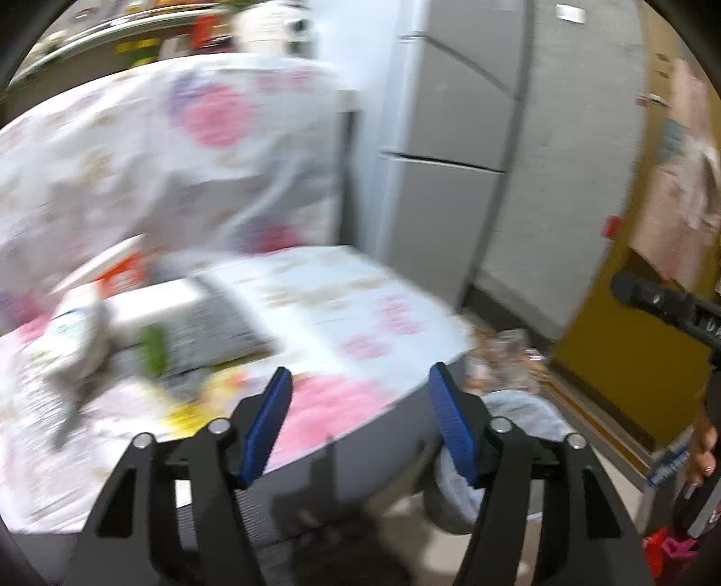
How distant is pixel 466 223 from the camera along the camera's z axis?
0.760 meters

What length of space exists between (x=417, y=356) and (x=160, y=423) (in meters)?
0.239

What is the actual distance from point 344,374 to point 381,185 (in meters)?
0.433

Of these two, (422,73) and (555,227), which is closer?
(422,73)

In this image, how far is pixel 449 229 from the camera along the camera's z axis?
0.715 metres

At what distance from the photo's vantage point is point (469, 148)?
576mm

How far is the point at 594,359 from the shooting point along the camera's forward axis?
0.682 m

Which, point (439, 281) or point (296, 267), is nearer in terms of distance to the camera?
point (296, 267)

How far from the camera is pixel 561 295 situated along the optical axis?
2.584ft

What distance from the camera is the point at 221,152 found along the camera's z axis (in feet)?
1.052

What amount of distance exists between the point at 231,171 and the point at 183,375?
0.296 metres

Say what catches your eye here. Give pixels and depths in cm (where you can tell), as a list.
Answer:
- green scrap (153, 352): 18.2 cm
- chair seat (360, 316): 30.9 cm
- crumpled wrapper (76, 343)
- grey patterned packet (216, 325): 23.5 cm
- white box (157, 307): 21.8 cm

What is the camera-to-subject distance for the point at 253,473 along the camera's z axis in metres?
0.064

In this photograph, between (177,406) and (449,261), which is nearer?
(177,406)

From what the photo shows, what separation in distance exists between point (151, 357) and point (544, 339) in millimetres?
1122

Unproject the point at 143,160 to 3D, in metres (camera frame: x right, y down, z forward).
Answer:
(-0.292, -0.195, 0.252)

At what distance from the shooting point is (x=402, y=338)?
0.283 m

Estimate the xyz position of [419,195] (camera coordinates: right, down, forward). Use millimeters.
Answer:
(129, -235, 562)
